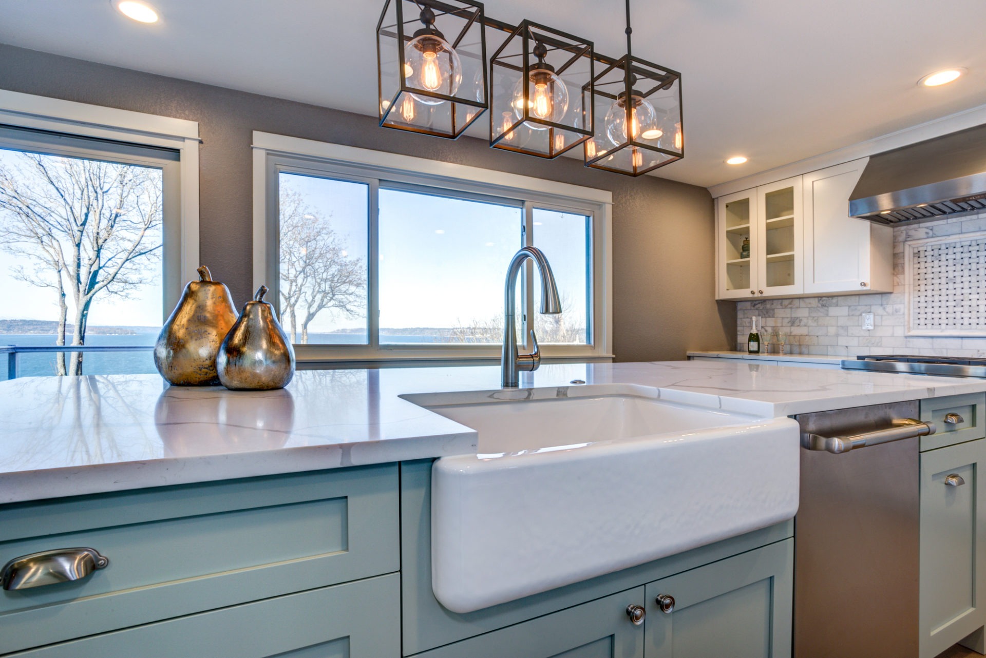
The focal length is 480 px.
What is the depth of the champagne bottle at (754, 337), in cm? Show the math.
Edge pixels: (754, 316), (754, 353)
Real size: about 30.5 cm
Apparent size = 353 - 316 = 37 px
Depth = focal length * real size / apparent size = 480 * 30.5 / 37 = 395.7 cm
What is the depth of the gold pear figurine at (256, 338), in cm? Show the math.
Edge pixels: (260, 286), (260, 390)
Real size: about 21.4 cm
Apparent size = 390 - 286 = 104 px
Depth = focal length * real size / apparent size = 480 * 21.4 / 104 = 98.8 cm
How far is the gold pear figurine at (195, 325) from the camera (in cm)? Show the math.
Edge pixels: (205, 265), (172, 385)
Real size: about 27.3 cm
Apparent size = sqrt((205 - 172)^2 + (385 - 265)^2) = 124 px
Depth = focal length * real size / apparent size = 480 * 27.3 / 124 = 105.7 cm
